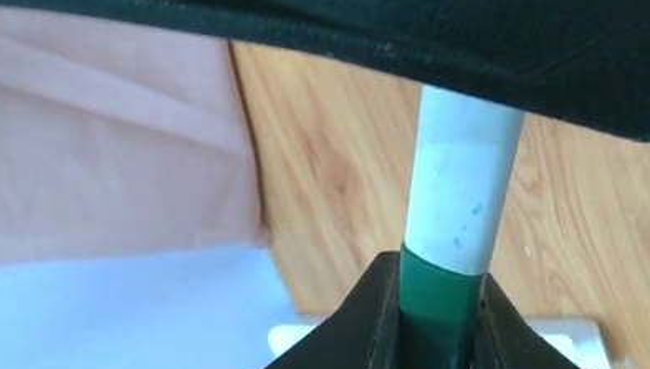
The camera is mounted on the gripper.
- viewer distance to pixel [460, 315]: 108 millimetres
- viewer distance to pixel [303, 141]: 540 millimetres
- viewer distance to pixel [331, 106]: 493 millimetres
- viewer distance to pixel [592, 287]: 372 millimetres
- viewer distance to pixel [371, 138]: 473 millimetres
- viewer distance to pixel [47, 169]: 526 millimetres
